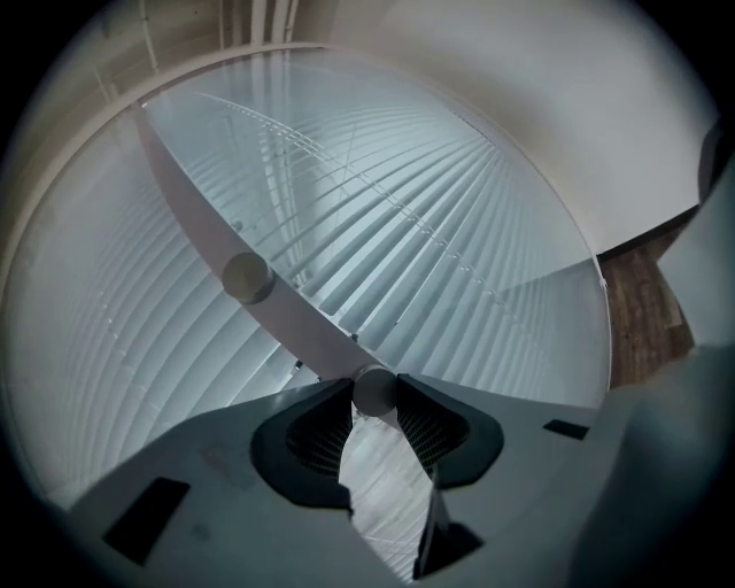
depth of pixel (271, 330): 9.9 cm.
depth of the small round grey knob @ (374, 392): 10.3 cm.
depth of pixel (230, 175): 13.5 cm.
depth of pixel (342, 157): 19.0 cm.
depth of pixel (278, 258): 13.3 cm.
